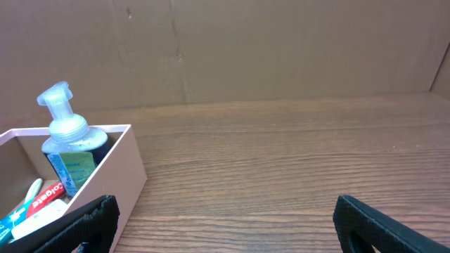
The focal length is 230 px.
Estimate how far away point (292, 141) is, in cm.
44.5
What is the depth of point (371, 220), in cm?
7.2
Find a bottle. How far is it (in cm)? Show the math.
Position in the image: (75, 147)
Edges: (42, 152), (88, 126)
Size in the image = √((88 - 42)² + (152 - 126)²) = 53 px
True size ≈ 6.7 cm
Distance = focal length × true size / size in the image = 230 × 6.7 / 53 = 29.1 cm
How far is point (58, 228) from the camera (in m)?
0.065
